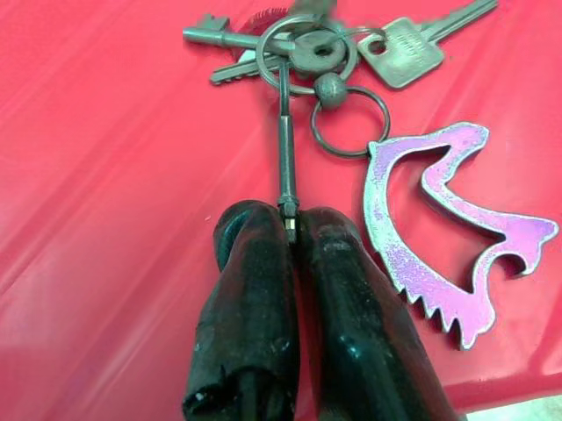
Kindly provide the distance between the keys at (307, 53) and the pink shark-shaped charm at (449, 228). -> ~7.5 cm
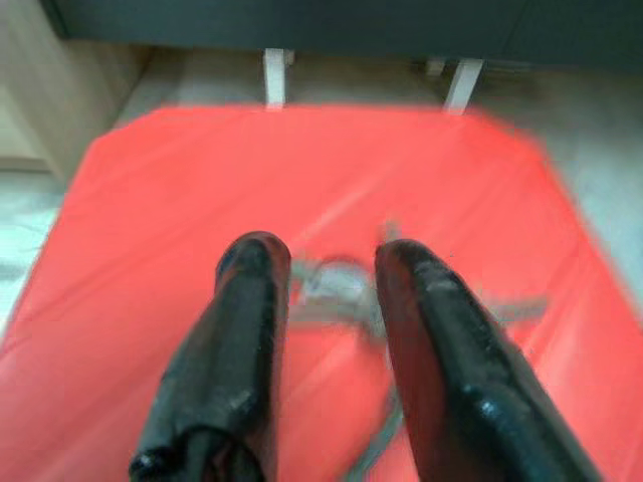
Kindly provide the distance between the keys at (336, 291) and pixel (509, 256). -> ~8.5 cm
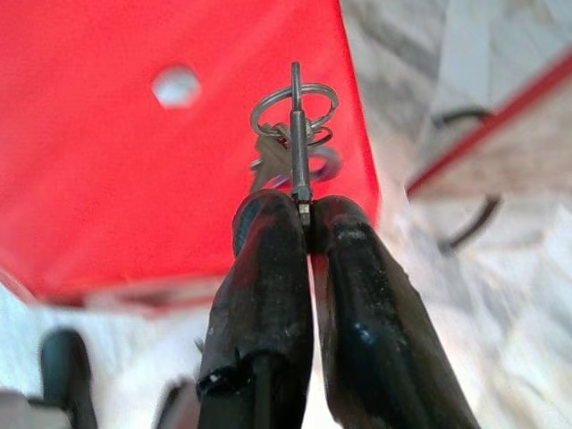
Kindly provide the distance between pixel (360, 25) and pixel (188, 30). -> ~68.4 cm
